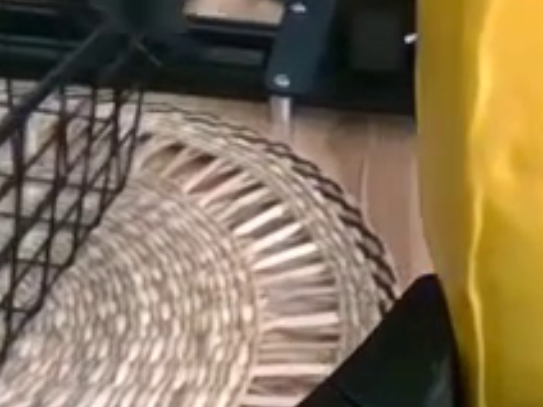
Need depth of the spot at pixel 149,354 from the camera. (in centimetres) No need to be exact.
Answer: 35 centimeters
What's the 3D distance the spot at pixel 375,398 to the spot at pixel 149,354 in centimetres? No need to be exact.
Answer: 29 centimeters
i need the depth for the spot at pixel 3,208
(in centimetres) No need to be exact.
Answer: 43 centimeters
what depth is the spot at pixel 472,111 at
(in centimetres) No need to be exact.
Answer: 8 centimeters
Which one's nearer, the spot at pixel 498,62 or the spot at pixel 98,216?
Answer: the spot at pixel 498,62
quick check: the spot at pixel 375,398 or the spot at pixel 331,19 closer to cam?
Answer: the spot at pixel 375,398
